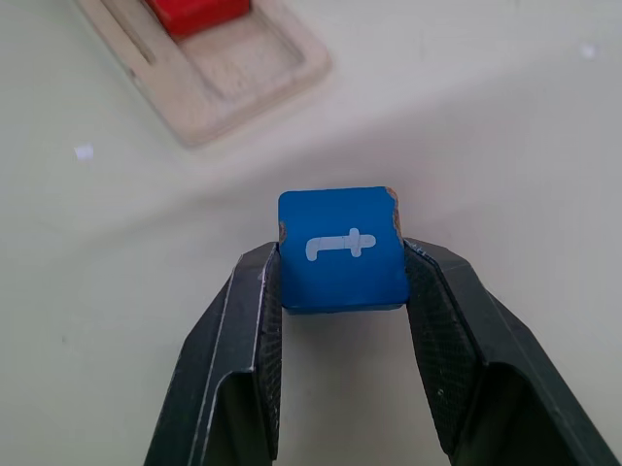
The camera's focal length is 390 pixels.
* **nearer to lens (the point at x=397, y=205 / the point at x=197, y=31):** point at x=397, y=205
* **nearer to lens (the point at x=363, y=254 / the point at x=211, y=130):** point at x=363, y=254
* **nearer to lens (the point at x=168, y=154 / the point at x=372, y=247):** point at x=372, y=247
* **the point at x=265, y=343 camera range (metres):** 0.066
